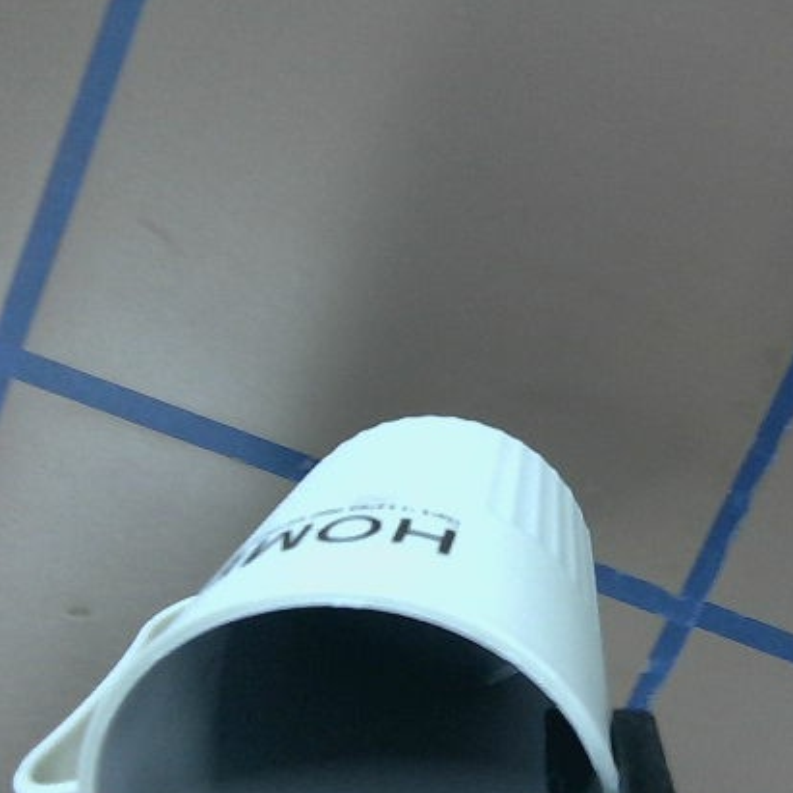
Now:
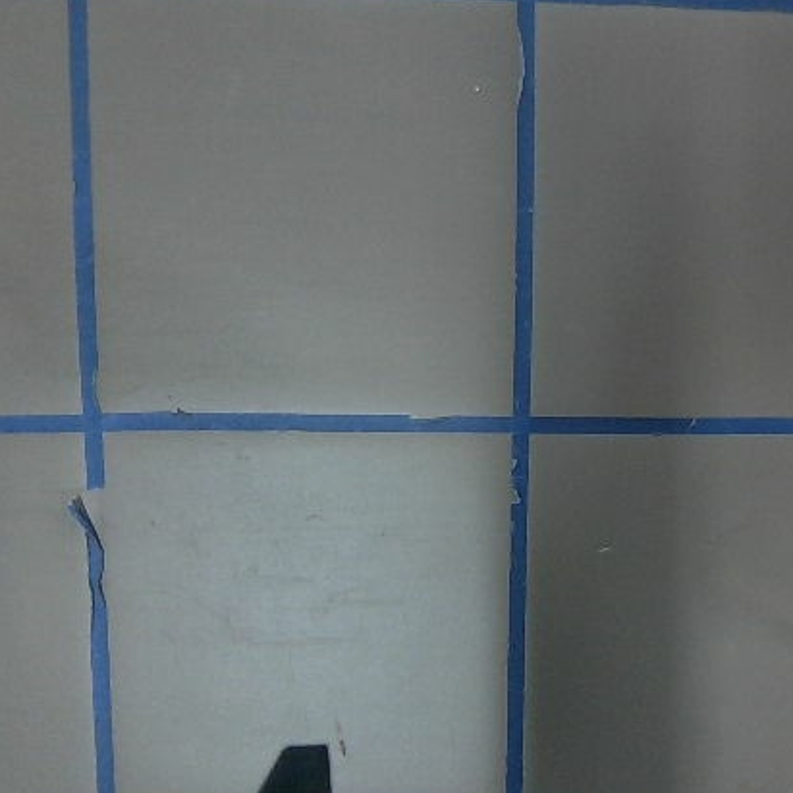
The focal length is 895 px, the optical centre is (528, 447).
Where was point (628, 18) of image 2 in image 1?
out of view
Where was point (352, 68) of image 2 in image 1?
out of view
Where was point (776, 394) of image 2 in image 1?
hidden
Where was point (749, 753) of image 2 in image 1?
out of view
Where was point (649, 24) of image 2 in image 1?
out of view
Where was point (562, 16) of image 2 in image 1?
out of view
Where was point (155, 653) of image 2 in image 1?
out of view
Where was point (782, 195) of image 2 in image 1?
[593, 136]
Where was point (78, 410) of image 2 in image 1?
out of view
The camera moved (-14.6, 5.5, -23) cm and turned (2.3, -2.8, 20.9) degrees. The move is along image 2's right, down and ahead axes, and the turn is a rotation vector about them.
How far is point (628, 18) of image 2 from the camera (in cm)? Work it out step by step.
Match in image 1: out of view, so can't triangulate
Estimated depth: about 49.8 cm
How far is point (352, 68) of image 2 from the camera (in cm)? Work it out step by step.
Match in image 1: out of view, so can't triangulate
Estimated depth: about 49.1 cm
